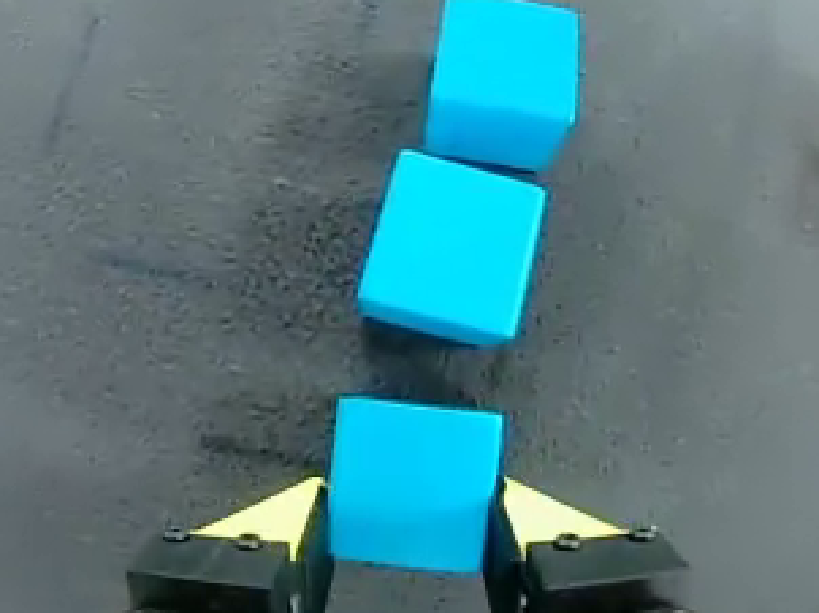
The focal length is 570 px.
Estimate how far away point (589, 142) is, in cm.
14.3
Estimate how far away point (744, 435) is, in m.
0.129
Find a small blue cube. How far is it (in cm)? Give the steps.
Pixel: (413, 467)
Edges: (329, 476), (491, 495)
Span in pixels = √((491 - 329)² + (495 - 476)²) = 163 px
Physical span ≈ 2.8 cm
Depth = focal length × physical span / span in pixels = 570 × 2.8 / 163 = 9.8 cm
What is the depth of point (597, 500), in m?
0.124
